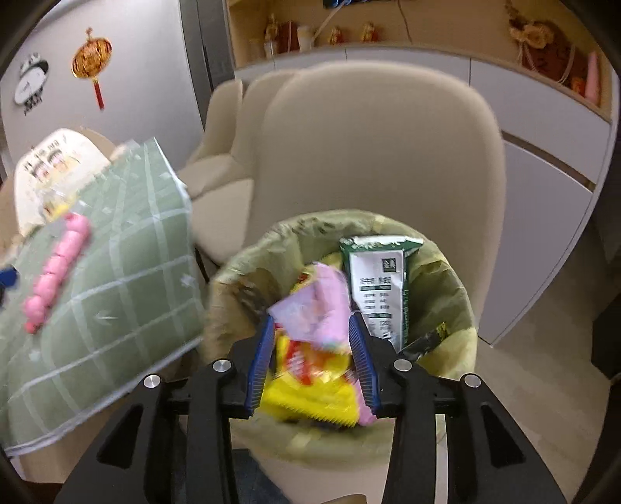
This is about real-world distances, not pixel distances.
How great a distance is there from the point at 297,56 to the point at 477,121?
85.7 cm

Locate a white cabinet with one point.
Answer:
(543, 174)

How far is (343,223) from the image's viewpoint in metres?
0.243

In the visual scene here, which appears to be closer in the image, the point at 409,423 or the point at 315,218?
the point at 409,423

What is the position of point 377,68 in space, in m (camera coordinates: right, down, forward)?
(0.096, -0.281, 0.256)

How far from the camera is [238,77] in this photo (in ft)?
3.378

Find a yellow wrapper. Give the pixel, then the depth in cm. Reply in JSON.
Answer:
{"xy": [314, 384], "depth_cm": 14.8}

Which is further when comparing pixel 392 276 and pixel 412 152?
pixel 412 152

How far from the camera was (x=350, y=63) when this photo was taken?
27.3 cm

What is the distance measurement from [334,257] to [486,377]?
925 millimetres

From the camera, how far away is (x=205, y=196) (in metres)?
0.957

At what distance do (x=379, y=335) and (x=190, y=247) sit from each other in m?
0.204

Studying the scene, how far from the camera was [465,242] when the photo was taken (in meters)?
0.277

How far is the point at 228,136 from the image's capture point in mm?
1128

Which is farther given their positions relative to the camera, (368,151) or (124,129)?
(124,129)

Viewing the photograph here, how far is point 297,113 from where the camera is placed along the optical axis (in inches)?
12.55

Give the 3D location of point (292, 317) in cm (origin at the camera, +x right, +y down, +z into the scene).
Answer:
(-1.5, 4.3, 18.0)

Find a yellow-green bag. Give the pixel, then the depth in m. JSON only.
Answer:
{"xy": [446, 271], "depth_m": 0.191}

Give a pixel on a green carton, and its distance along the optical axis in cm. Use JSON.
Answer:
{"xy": [382, 286], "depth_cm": 21.7}

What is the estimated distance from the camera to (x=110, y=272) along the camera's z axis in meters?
0.150
